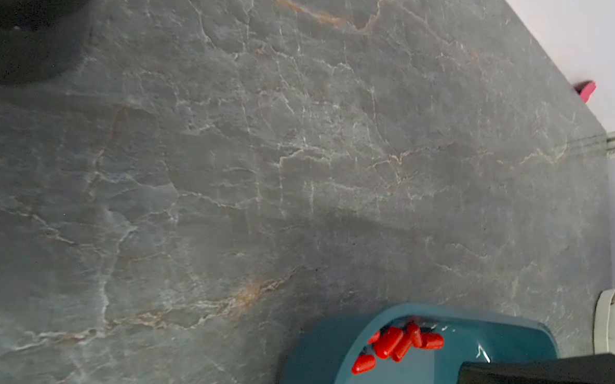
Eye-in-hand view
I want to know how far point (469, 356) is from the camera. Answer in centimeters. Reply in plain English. Looks like 27.5 cm.
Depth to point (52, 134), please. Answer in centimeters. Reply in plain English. About 16.2 cm.
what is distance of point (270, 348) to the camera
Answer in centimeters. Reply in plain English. Approximately 19.1 cm.
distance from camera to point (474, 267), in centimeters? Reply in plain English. Depth: 30.5 cm.
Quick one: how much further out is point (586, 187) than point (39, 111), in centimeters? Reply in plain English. Point (586, 187) is 34.9 cm farther back.
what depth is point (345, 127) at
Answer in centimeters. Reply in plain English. Close to 24.3 cm.
